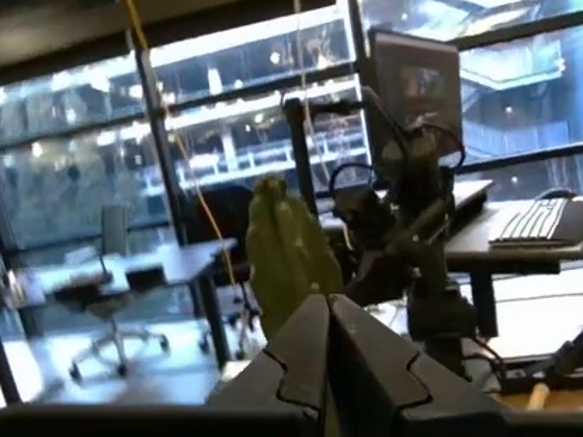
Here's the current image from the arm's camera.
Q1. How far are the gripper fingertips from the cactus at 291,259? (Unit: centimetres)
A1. Roughly 20.6 cm

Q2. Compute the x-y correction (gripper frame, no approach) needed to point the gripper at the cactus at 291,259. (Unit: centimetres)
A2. Left by 0.4 cm / down by 6.8 cm

